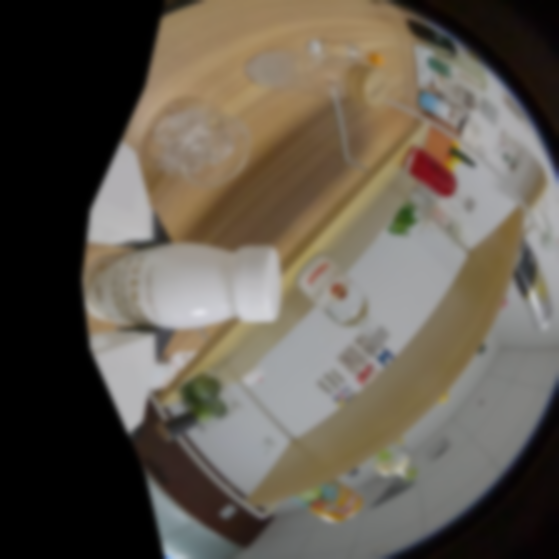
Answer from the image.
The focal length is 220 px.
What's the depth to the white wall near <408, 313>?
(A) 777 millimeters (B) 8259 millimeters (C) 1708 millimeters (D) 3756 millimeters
C

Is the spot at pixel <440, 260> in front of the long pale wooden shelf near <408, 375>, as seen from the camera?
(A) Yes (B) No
B

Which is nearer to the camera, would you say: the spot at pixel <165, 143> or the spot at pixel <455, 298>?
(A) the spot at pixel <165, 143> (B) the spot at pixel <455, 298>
A

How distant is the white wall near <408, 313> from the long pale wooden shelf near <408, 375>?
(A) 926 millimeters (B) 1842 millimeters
B

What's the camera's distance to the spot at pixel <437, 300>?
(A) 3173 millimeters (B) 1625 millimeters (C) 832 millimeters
B

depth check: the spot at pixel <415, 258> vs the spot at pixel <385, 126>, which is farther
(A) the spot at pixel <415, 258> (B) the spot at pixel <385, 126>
A

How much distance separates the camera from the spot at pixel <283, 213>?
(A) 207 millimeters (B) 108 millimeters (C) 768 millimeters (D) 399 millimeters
D

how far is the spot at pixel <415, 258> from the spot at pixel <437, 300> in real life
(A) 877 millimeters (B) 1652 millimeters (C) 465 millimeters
C

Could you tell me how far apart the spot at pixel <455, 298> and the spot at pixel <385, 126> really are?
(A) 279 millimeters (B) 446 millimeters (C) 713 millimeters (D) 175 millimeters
B

